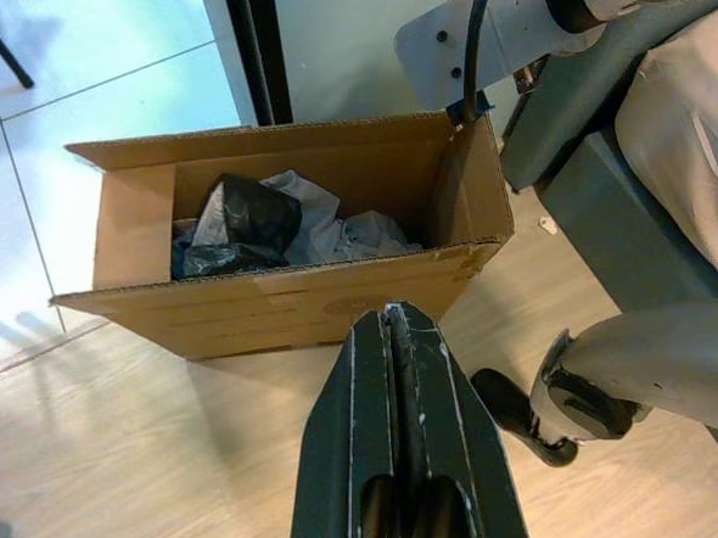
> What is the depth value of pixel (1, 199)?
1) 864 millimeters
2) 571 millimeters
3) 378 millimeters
1
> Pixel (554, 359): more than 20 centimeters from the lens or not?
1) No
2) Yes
2
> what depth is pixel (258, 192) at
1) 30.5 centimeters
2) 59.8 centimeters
2
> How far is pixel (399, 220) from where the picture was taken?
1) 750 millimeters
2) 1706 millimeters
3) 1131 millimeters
1
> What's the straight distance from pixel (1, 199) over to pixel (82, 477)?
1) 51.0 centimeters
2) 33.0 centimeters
1
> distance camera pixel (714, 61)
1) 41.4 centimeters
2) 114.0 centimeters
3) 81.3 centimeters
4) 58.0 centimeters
4
